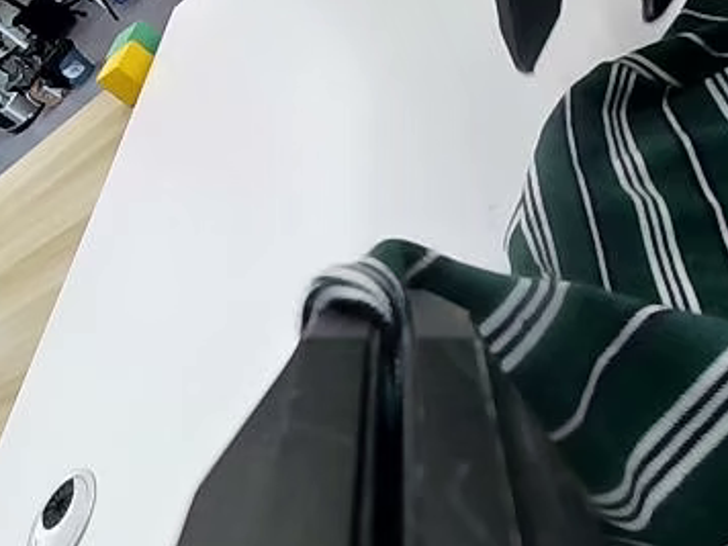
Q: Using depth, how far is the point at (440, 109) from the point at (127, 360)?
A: Around 24.4 centimeters
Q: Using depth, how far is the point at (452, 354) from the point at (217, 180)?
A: Around 40.0 centimeters
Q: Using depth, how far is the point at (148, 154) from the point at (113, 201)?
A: Around 5.3 centimeters
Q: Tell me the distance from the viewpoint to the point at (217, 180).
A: Around 44.8 centimeters
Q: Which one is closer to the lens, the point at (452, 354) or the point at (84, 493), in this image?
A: The point at (452, 354)
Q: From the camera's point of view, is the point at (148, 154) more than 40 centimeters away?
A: Yes
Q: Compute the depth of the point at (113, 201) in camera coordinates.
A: Around 54.5 centimeters
